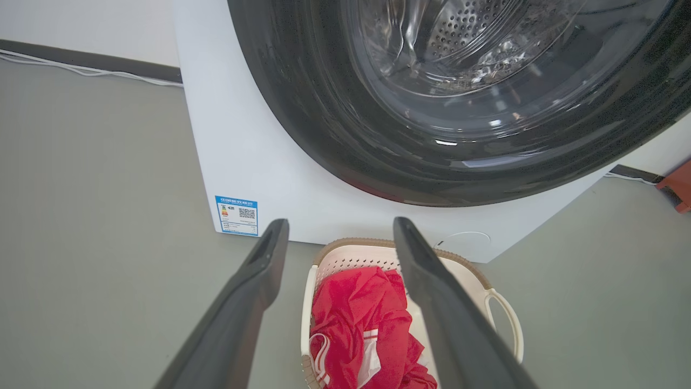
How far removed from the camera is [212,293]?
451 millimetres

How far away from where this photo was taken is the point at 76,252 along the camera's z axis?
43.9cm

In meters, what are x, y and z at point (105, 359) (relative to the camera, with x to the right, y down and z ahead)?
(-0.346, 0.255, 0.361)

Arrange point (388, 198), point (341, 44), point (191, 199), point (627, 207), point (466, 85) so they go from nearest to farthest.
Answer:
point (341, 44)
point (466, 85)
point (388, 198)
point (191, 199)
point (627, 207)

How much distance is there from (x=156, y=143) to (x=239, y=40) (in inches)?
20.91

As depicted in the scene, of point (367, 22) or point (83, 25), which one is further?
point (83, 25)

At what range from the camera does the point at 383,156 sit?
33.4cm

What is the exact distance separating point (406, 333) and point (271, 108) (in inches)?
14.95

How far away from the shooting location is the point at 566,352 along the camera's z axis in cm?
52.7

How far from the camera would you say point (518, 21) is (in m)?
0.278

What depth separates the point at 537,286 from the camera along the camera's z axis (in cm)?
61.6

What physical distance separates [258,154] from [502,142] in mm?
322

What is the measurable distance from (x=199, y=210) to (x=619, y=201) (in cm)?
135.1

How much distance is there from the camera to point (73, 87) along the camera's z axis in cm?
68.5

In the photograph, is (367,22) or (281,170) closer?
(367,22)

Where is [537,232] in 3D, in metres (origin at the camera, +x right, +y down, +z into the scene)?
(0.549, 0.133, 0.725)

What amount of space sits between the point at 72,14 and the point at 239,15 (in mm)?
953

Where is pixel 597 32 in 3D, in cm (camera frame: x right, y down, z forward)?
(27.7, -16.6, 26.8)

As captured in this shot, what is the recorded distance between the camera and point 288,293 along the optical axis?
47.3 centimetres

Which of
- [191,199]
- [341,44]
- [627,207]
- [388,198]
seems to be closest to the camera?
[341,44]

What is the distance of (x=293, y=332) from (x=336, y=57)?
42.1 cm

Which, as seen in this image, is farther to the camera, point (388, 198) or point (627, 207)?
point (627, 207)

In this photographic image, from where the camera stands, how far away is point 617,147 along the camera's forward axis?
0.308 m
